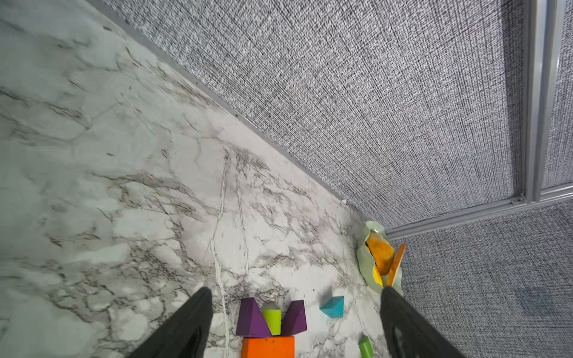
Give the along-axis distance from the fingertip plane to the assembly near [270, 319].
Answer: 0.113 m
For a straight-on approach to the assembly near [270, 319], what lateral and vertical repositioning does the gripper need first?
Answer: 0.031 m to the left, 0.210 m down
